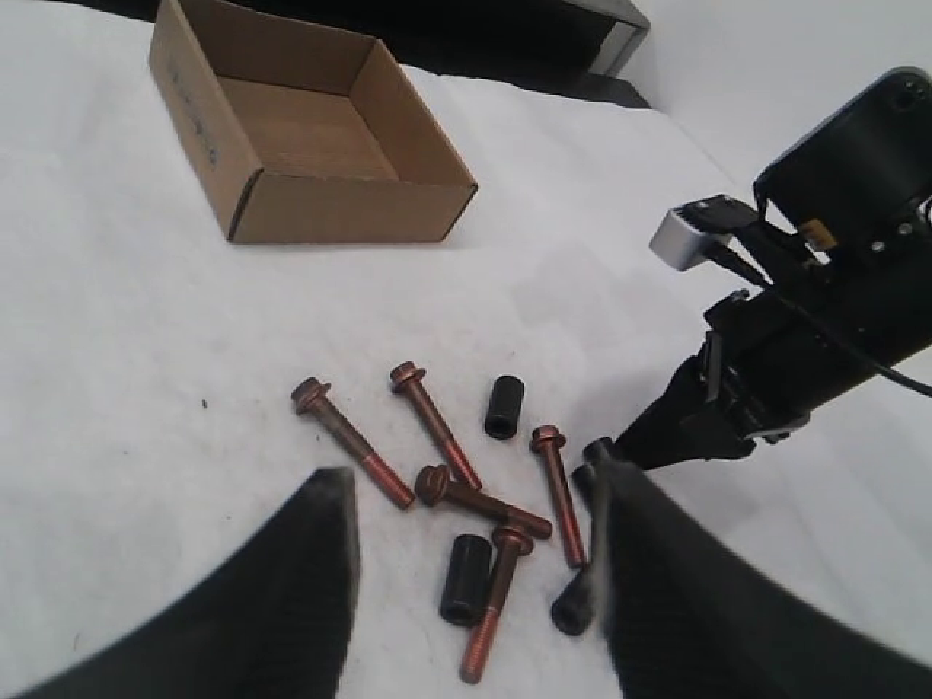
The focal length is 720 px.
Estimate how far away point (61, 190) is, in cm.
34.6
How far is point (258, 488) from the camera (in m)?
0.30
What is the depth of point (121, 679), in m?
0.06
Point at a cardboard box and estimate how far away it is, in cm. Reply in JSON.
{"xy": [313, 144], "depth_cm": 47.0}
